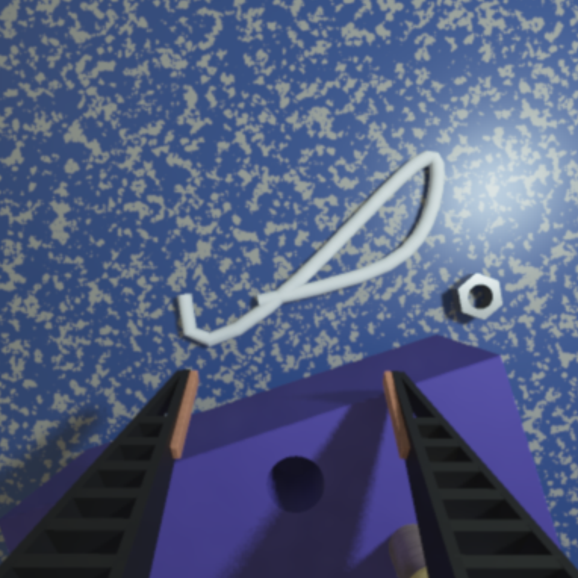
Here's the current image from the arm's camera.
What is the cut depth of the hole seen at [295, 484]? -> 32 millimetres
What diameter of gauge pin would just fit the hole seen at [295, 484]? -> 20 millimetres
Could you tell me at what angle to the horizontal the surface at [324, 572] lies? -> 0°
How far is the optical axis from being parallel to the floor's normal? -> 0°
